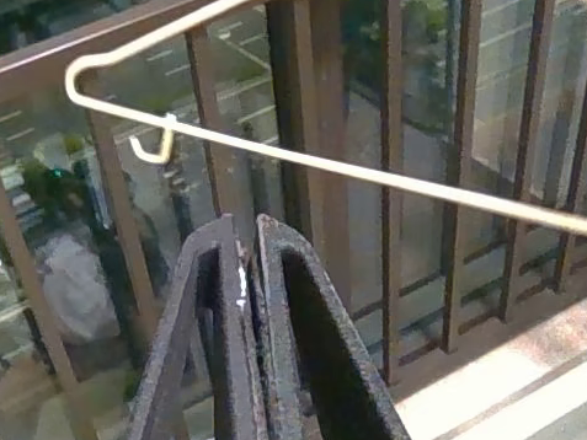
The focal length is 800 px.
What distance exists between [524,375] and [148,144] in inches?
34.00

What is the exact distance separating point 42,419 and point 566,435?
3.323 feet

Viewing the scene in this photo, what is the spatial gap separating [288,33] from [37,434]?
62.1cm

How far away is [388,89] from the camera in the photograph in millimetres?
1084

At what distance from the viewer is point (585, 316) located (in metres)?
1.569

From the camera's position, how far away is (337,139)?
1072mm

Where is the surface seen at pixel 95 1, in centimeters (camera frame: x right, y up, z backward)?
(-21.5, 23.5, -85.9)

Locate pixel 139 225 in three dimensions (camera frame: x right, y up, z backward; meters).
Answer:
(-0.191, -0.007, -0.973)

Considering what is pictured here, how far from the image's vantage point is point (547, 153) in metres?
1.396

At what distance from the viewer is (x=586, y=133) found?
1.423m

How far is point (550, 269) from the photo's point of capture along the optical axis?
5.172 feet

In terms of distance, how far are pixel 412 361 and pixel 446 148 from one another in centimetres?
39.9

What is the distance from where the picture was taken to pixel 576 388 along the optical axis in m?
1.584

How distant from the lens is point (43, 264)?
3.035ft

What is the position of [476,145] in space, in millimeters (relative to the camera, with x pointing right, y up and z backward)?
(267, 109, -1264)

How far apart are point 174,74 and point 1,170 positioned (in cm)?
22.0

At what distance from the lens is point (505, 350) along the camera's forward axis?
150.7 centimetres

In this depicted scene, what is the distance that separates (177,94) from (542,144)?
70.1 cm
